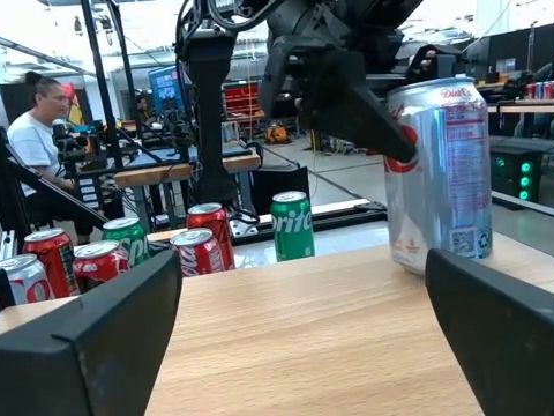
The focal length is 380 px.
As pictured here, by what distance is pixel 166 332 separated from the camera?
0.302ft

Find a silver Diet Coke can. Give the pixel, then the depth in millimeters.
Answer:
(438,173), 228 millimeters

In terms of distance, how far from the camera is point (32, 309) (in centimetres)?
28.3

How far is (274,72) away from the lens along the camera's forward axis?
0.25 metres

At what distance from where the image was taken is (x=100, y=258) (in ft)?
1.51

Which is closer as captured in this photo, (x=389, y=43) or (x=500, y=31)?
(x=389, y=43)

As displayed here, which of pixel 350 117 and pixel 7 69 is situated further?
pixel 7 69

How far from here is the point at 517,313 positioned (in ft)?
0.24

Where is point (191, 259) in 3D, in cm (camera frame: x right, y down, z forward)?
(-10.5, 6.3, 45.7)

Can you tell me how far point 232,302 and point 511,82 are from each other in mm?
4412

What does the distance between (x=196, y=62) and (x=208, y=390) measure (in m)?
0.56

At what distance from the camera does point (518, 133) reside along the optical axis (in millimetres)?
3641

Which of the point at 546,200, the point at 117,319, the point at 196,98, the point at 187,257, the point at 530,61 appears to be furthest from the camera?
the point at 530,61

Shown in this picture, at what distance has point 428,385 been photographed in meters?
0.17

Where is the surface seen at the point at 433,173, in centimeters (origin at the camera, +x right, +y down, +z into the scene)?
(9.5, -2.1, 22.9)

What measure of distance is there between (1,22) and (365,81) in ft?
16.95

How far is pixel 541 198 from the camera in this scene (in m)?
3.40

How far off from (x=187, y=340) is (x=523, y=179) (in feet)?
12.51
